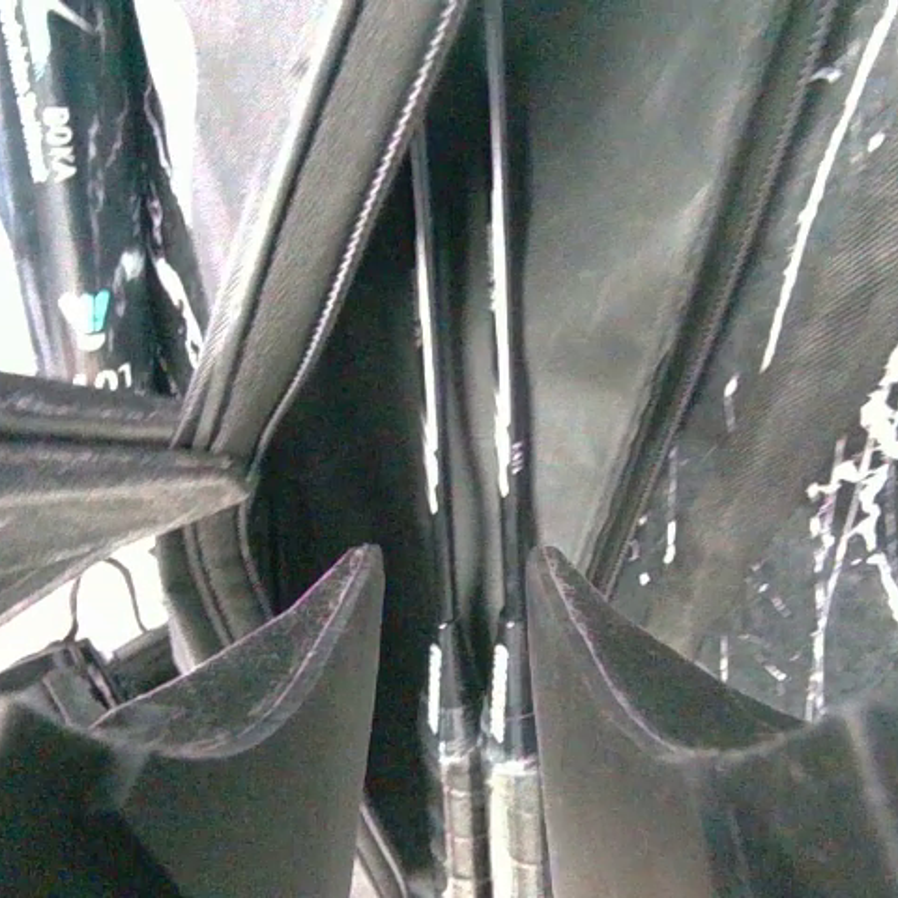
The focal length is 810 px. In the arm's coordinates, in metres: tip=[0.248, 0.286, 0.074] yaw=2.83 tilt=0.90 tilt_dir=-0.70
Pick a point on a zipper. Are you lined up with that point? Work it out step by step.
Zipper: pixel (629, 509)
Going straight down, the gripper lands at: (656, 454)
Gap right in the image ≈ -0.006 m
Gap up in the image ≈ -0.019 m
Image right, in the arm's axes = (cos(yaw), sin(yaw)) = (cos(2.83), sin(2.83)) = (-0.952, 0.307)
Image up, in the arm's axes = (-sin(yaw), cos(yaw)) = (-0.307, -0.952)
Move = gap right · image right + gap up · image up = -0.006 · (-0.952, 0.307) + (-0.019) · (-0.307, -0.952) = (0.012, 0.016) m
Target = tip + move = (0.248, 0.286) + (0.012, 0.016) = (0.260, 0.302) m
Distance to move = √(0.012² + 0.016²) = 0.02000 m
Lined up (within 0.02 m)? 0.02000 ≥ 0.02, so no
